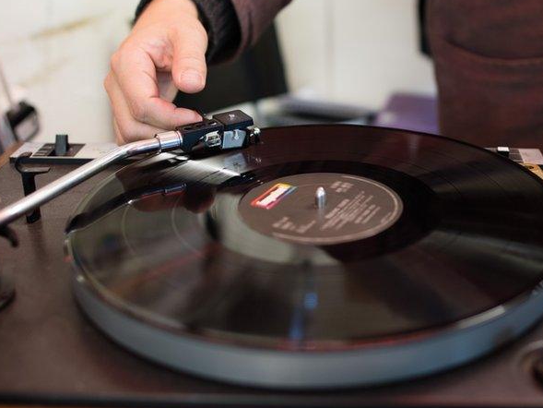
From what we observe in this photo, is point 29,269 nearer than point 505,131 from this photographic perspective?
Yes

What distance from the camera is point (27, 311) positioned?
599 mm

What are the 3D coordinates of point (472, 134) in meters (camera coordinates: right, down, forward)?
(0.37, -0.13, 1.34)

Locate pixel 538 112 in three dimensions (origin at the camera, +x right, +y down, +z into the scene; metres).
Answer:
(0.47, -0.16, 1.26)

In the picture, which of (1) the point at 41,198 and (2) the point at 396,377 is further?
(1) the point at 41,198

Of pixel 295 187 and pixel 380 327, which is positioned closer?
pixel 380 327

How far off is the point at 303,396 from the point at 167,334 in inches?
4.1

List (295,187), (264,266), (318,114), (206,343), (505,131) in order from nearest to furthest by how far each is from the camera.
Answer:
(206,343)
(264,266)
(295,187)
(505,131)
(318,114)

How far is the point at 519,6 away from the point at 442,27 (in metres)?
0.15

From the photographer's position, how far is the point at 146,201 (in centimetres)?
73

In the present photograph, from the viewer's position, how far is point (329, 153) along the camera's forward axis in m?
0.85

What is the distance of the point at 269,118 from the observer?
83.7 inches

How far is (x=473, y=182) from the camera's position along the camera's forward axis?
0.75 metres

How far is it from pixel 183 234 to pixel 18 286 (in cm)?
15

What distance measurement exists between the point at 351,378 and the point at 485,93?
0.92m

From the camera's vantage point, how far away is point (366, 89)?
89.7 inches

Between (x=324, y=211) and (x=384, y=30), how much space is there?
5.25ft

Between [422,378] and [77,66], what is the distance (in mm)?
1340

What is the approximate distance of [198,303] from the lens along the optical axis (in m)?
0.54

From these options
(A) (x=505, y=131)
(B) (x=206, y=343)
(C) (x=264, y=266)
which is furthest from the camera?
(A) (x=505, y=131)

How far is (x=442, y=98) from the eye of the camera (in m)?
1.37

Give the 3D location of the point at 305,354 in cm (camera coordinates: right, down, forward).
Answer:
(2, 10, 48)

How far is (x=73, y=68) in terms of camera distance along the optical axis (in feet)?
5.34
